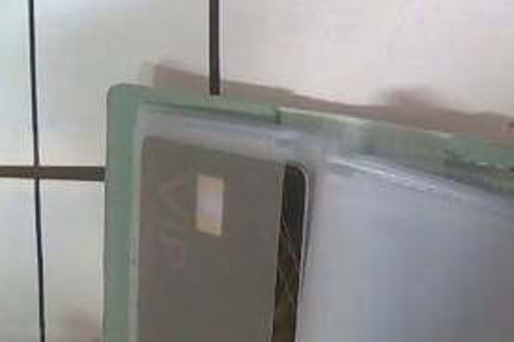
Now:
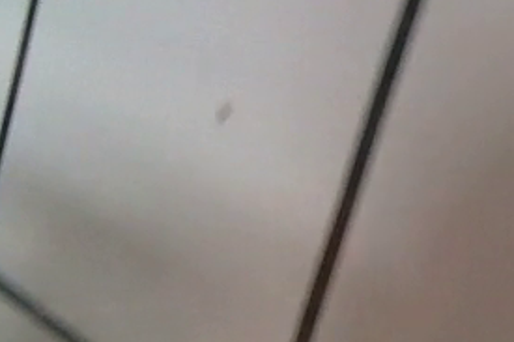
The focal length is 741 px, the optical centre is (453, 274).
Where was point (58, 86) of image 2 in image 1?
[53, 3]
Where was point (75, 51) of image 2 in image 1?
out of view
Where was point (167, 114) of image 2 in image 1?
out of view
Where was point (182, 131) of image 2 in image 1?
out of view
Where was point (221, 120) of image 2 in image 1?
out of view
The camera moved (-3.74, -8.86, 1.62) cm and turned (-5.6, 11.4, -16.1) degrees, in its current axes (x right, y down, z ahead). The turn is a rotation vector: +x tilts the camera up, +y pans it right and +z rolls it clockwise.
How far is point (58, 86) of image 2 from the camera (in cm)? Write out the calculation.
In image 1: (53, 3)
Lens distortion: small
With the camera's turn undone = (53, 3) rotated by (5.6, -11.4, 16.1) degrees = (-64, -271)
Disparity in y = -271 - 86 = -357 px
Pixels from centre = -271 - 274 = -545 px
Depth = (focal length * move down - pixels from centre * move ahead) / disparity = (741 * (-8.86) - (-545) * 1.62) / (-357) = (-6565.26 - (-882.9)) / (-357) = -5682.36 / (-357) = 15.9 cm
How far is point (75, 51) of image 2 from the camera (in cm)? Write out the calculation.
In image 1: out of view, so can't triangulate
Estimated depth: about 15.4 cm
